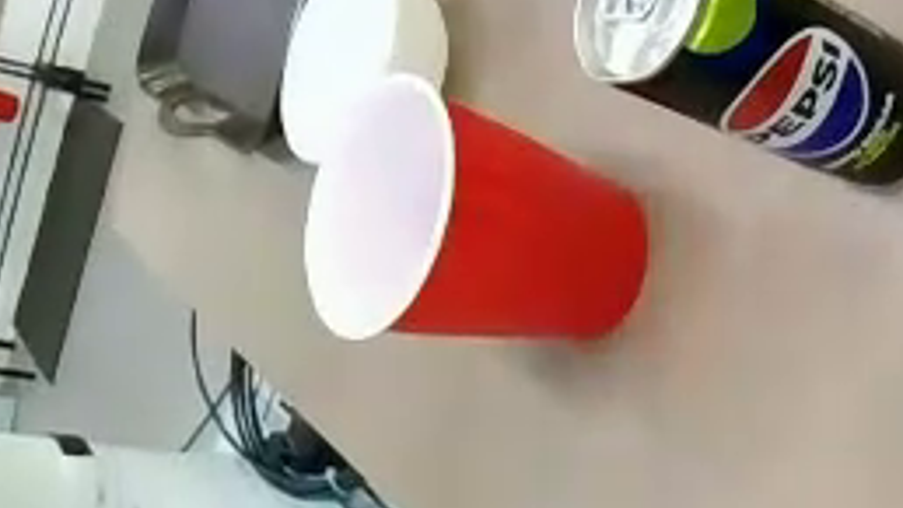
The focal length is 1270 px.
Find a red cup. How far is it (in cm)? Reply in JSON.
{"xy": [453, 229], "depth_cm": 41.8}
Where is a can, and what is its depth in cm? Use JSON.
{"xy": [684, 19], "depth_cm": 30.9}
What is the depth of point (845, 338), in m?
0.39
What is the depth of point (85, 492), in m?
0.93
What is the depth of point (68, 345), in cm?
374.2
